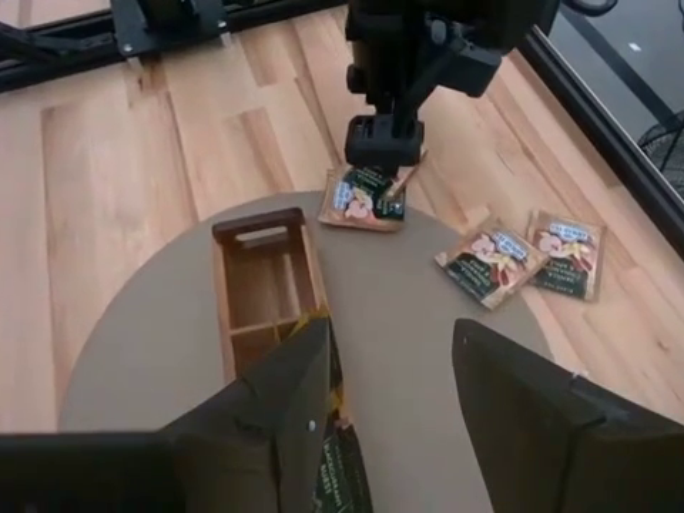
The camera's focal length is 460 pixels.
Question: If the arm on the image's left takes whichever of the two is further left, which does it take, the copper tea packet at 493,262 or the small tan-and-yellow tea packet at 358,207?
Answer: the small tan-and-yellow tea packet

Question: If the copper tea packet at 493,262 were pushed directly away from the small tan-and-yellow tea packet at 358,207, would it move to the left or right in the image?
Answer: right

